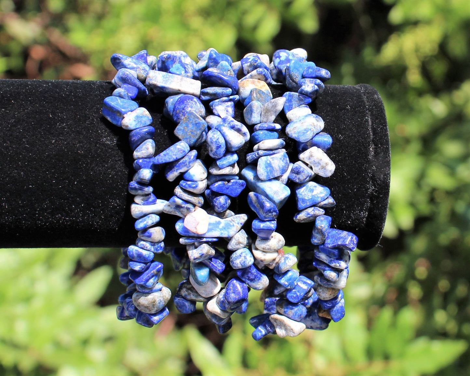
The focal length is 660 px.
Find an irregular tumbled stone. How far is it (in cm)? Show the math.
Pixel: (151, 300)
Endpoints: (133, 303), (171, 295)
Apparent size = √((171 − 133)² + (303 − 295)²) = 39 px
Real size ≈ 1.0 cm
Depth = focal length × real size ÷ apparent size = 660 × 1.0 ÷ 39 = 16.9 cm
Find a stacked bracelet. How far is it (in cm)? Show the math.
Pixel: (222, 184)
Endpoints: (199, 53), (265, 335)
Apparent size = √((265 − 199)² + (335 − 53)²) = 290 px
Real size ≈ 7.7 cm
Depth = focal length × real size ÷ apparent size = 660 × 7.7 ÷ 290 = 17.5 cm
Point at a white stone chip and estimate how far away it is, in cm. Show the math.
Pixel: (172, 83)
Endpoints: (146, 78), (200, 88)
Apparent size = √((200 − 146)² + (88 − 78)²) = 55 px
Real size ≈ 1.5 cm
Depth = focal length × real size ÷ apparent size = 660 × 1.5 ÷ 55 = 18.0 cm
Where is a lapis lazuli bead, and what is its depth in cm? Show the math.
Pixel: (212, 229)
Endpoints: (176, 229), (236, 228)
Apparent size = √((236 − 176)² + (229 − 228)²) = 60 px
Real size ≈ 1.6 cm
Depth = focal length × real size ÷ apparent size = 660 × 1.6 ÷ 60 = 17.6 cm
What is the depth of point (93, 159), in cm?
17.4
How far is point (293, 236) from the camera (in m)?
0.185
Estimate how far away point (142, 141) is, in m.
0.171
